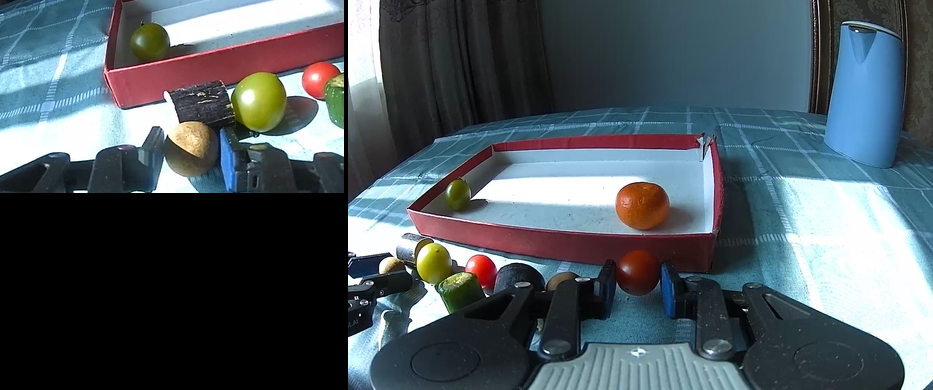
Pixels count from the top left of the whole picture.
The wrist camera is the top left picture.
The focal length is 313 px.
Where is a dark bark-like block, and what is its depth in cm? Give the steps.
Pixel: (201, 103)
Edge pixels: (176, 113), (230, 102)
Span in pixels = sqrt((230 - 176)^2 + (113 - 102)^2) = 55 px
Actual span: about 3.1 cm
Depth = focal length * actual span / span in pixels = 313 * 3.1 / 55 = 17.6 cm
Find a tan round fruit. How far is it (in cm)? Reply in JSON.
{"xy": [191, 148], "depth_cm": 14.0}
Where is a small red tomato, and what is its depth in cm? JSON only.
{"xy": [319, 78], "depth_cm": 19.5}
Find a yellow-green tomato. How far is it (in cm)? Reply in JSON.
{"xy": [259, 101], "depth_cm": 17.3}
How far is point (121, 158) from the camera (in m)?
0.094
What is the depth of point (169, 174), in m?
0.166
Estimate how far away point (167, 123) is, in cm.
20.9
